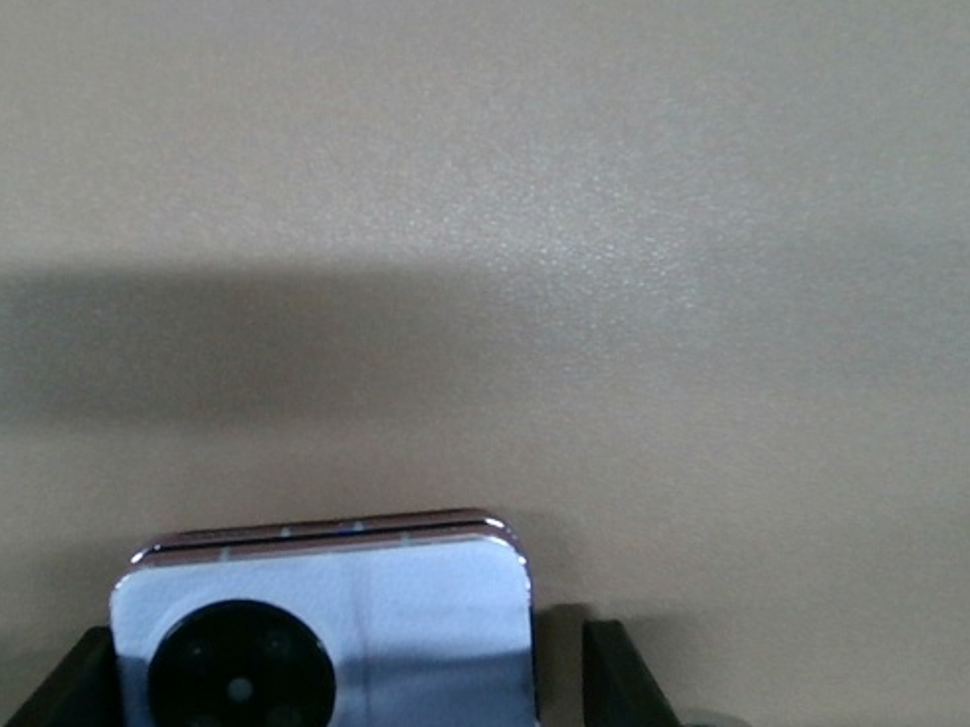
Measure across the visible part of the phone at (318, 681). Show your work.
Real span ≈ 7.2 cm
Endpoints: (124, 694), (531, 667)
Span in pixels = √((531 - 124)² + (694 - 667)²) = 408 px
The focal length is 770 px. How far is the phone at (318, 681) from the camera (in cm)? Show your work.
Depth = focal length · real span / span in pixels = 770 · 7.2 / 408 = 13.6 cm
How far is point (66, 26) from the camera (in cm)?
13.7
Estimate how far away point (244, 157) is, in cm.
14.0
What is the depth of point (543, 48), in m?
0.14
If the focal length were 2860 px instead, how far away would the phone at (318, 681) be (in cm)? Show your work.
Depth = focal length · real span / span in pixels = 2860 · 7.2 / 408 = 50.5 cm
